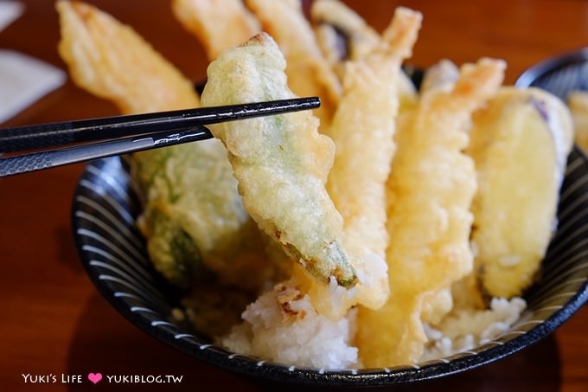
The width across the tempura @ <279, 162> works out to 0.034 metres.
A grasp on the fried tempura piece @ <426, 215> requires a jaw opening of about 0.032 metres.
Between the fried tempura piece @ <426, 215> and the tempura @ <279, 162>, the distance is 0.083 metres.
